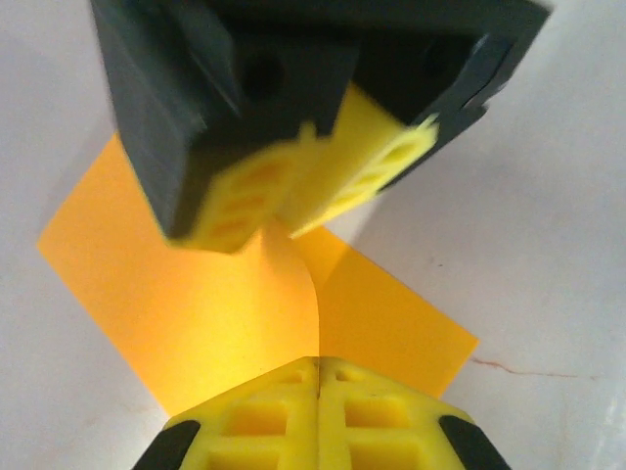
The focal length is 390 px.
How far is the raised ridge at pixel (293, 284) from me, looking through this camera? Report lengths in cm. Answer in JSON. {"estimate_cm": 15.7}
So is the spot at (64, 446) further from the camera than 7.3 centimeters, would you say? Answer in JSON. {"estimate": true}
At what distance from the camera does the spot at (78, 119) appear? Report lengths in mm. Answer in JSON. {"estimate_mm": 221}
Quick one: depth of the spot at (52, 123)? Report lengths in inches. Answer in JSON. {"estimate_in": 8.9}
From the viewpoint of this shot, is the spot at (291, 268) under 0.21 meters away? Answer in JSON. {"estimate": true}
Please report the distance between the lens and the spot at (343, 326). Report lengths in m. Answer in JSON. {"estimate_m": 0.149}
